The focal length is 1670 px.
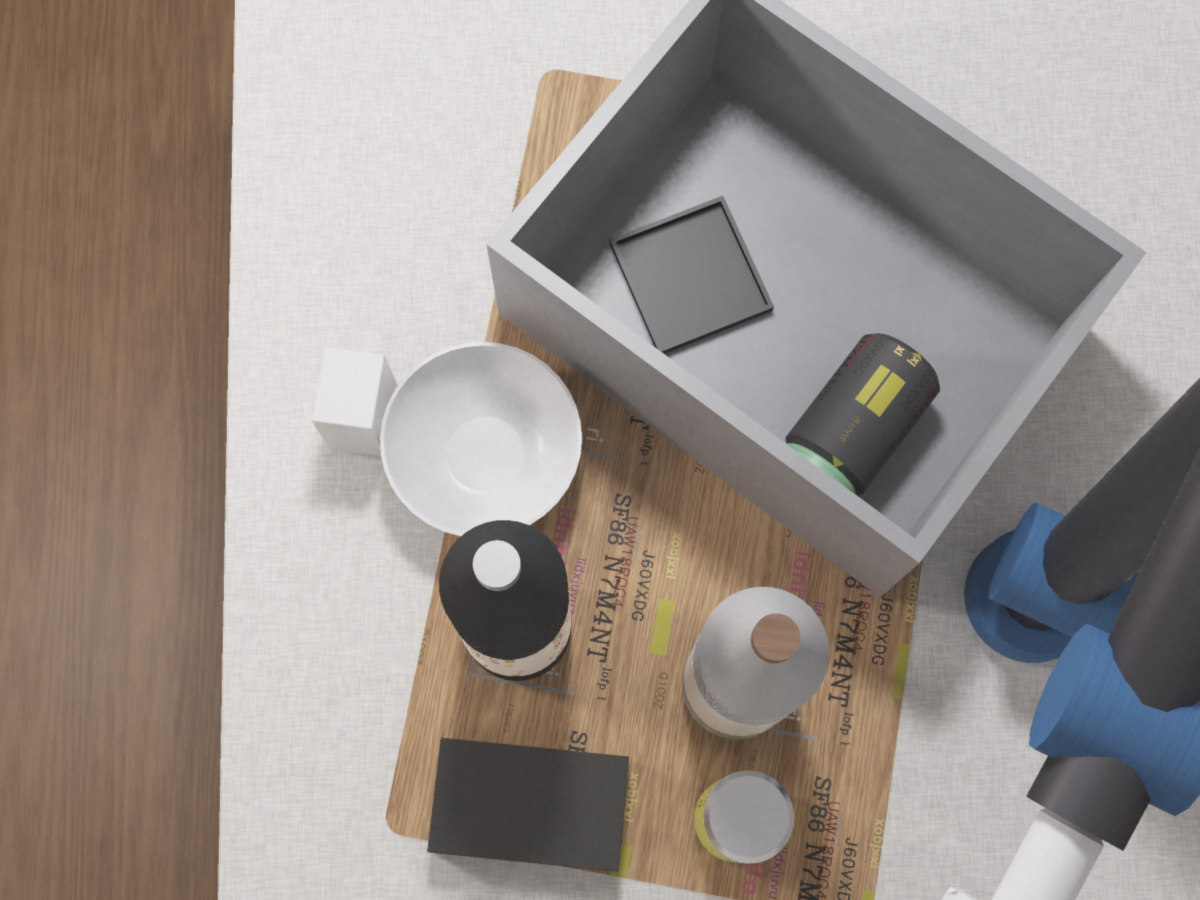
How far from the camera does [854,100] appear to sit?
1341mm

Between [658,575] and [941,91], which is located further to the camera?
[941,91]

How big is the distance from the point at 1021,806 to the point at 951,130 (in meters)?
0.537

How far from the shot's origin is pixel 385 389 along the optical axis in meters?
1.349

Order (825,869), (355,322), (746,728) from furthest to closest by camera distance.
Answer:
(355,322), (825,869), (746,728)

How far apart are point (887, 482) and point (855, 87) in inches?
12.76

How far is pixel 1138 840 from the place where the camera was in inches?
52.38

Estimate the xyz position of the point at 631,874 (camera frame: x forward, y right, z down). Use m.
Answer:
(1.322, 0.025, 0.336)

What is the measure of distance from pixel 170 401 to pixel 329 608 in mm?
788

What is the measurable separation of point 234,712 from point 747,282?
55.7cm

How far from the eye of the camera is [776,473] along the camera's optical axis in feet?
4.147

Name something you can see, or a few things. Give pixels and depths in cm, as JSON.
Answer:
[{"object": "can", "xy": [744, 817], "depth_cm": 121.3}, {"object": "jar", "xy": [865, 410], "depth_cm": 132.8}]

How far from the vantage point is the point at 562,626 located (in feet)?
3.976

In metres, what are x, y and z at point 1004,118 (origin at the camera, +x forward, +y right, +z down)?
(1.474, 0.357, -0.292)

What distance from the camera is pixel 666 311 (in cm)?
142.4

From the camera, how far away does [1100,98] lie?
147.9 cm

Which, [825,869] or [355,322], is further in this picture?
[355,322]

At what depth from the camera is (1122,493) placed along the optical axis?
1.082 metres
